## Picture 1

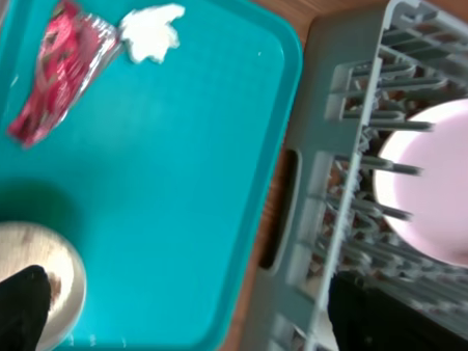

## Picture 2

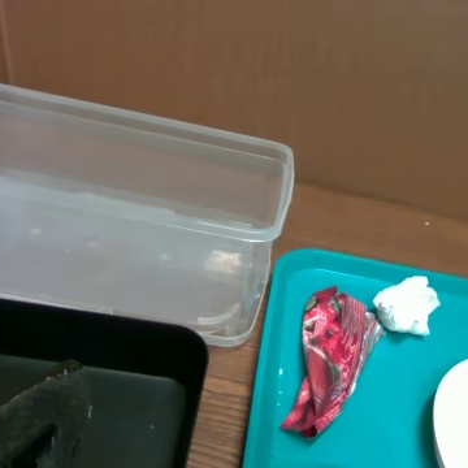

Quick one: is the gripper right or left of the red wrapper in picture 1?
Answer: Right
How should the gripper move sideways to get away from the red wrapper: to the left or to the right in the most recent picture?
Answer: Left
